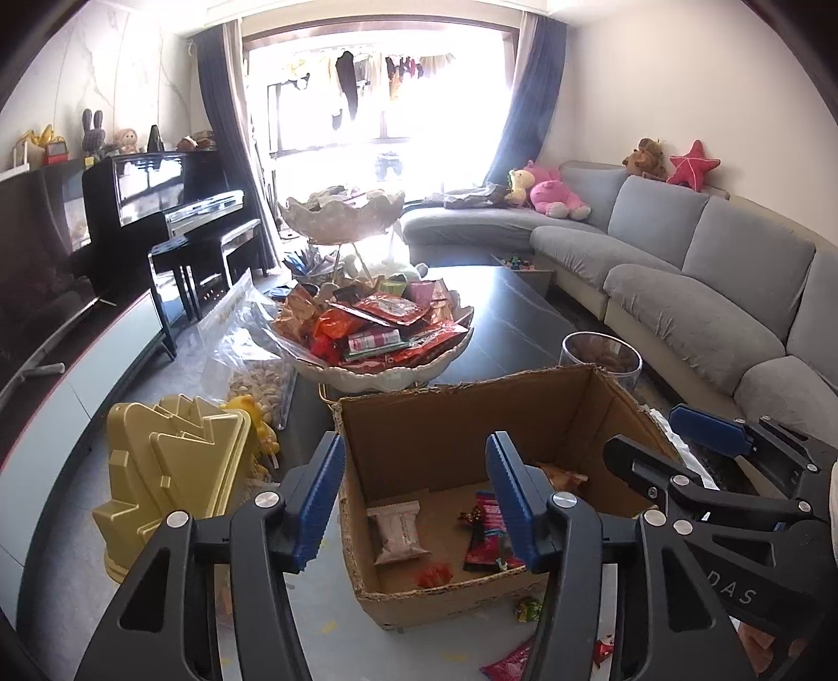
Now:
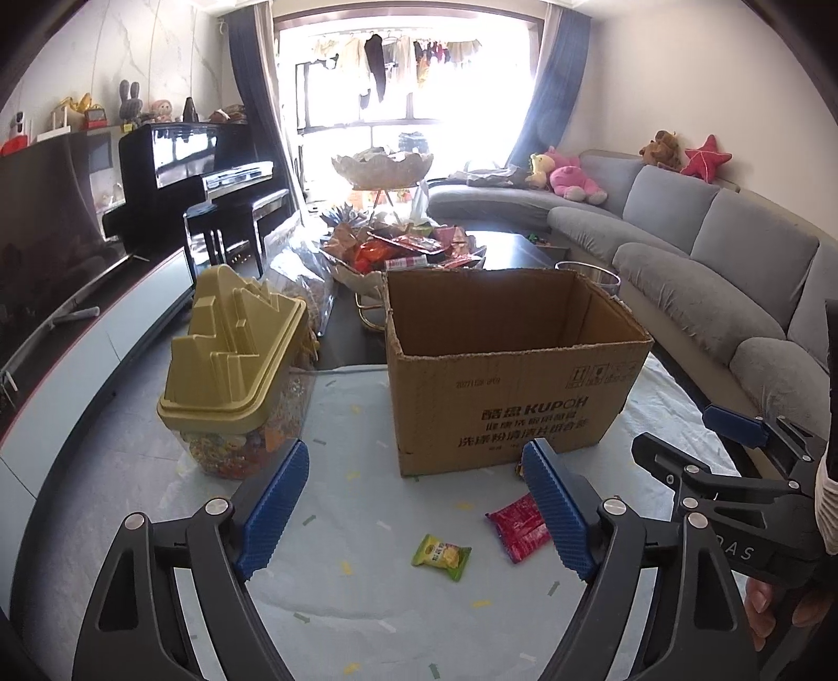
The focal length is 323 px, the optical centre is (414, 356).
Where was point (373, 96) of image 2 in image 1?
[345, 116]
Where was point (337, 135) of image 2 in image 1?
[310, 158]
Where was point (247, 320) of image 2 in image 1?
[172, 477]
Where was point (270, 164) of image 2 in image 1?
[240, 192]
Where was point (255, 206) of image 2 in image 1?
[224, 240]
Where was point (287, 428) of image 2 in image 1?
hidden
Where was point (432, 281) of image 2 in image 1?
[405, 406]
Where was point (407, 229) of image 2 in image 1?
[377, 285]
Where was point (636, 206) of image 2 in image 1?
[622, 219]
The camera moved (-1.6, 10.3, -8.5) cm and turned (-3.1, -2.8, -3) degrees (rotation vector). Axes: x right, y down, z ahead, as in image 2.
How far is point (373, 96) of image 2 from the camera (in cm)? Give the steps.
Match in image 1: (345, 116)
Lens distortion: too large to triangulate
Depth ≈ 238.5 cm
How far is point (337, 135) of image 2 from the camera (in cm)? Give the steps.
Match in image 1: (310, 158)
Lens distortion: too large to triangulate
Depth ≈ 328.9 cm
